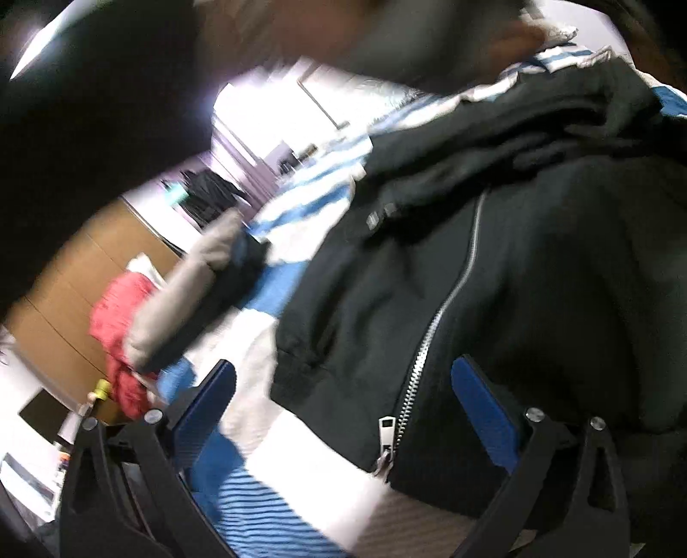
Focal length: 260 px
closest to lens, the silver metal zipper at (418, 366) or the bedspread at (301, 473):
The silver metal zipper
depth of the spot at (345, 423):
150 mm
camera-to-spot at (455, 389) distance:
102 mm
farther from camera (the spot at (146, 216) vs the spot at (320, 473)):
The spot at (146, 216)
